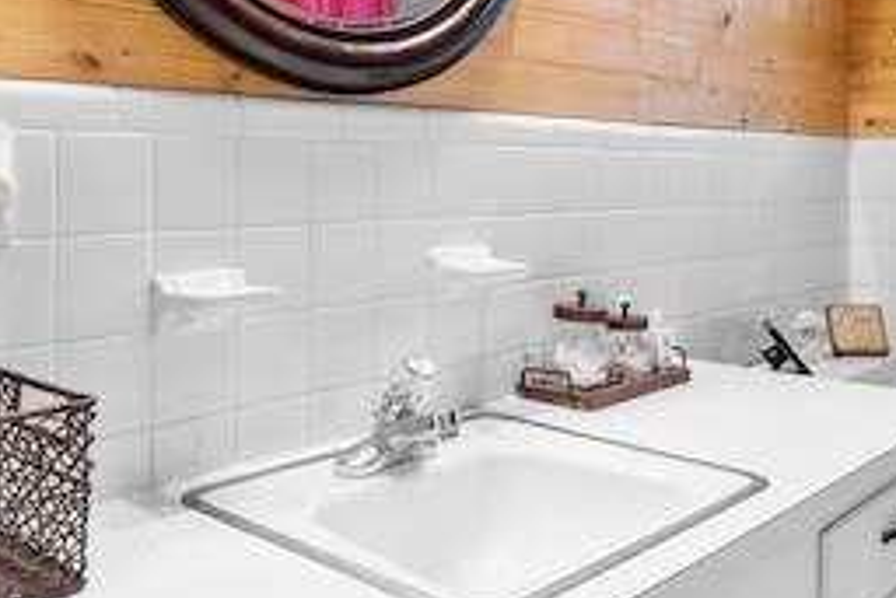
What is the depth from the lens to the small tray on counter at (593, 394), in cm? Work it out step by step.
Edge pixels: (517, 383), (689, 382)
Physical size across the line of sight: about 28.2 cm
Size in pixels = sqrt((689 - 517)^2 + (383 - 382)^2) = 172 px
Focal length: about 1030 px
Depth = focal length * physical size / size in pixels = 1030 * 28.2 / 172 = 168.9 cm
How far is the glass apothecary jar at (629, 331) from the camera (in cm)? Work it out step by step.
Edge pixels: (624, 295), (636, 375)
Physical size across the line of sight: about 14.0 cm
Size in pixels = sqrt((636 - 624)^2 + (375 - 295)^2) = 81 px
Depth = focal length * physical size / size in pixels = 1030 * 14.0 / 81 = 178.0 cm
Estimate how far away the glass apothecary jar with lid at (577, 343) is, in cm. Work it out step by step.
Edge pixels: (578, 288), (584, 388)
Physical size across the line of sight: about 17.0 cm
Size in pixels = sqrt((584 - 578)^2 + (388 - 288)^2) = 100 px
Depth = focal length * physical size / size in pixels = 1030 * 17.0 / 100 = 175.1 cm
